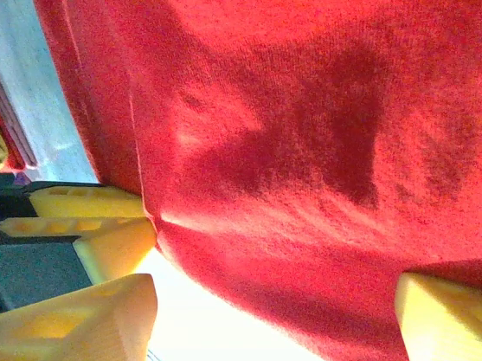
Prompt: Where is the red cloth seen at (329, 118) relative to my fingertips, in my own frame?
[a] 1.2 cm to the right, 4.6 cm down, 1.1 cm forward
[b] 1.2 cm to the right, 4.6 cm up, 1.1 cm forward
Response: [b]

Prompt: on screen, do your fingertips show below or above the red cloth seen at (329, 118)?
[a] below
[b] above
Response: [a]

